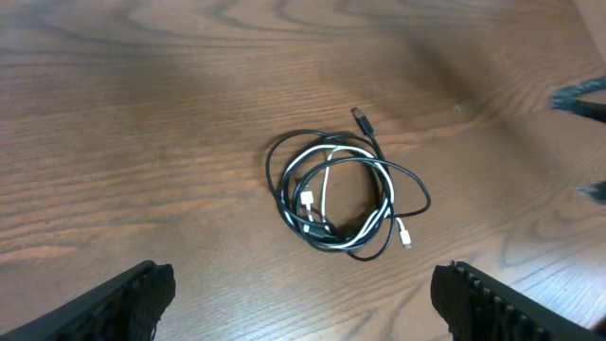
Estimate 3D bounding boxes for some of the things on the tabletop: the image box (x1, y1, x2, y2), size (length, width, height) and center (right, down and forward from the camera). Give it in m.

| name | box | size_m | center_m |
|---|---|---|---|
| black cable | [265, 108, 431, 261] | [0.191, 0.183, 0.038] | [0.054, 0.014, 0.391] |

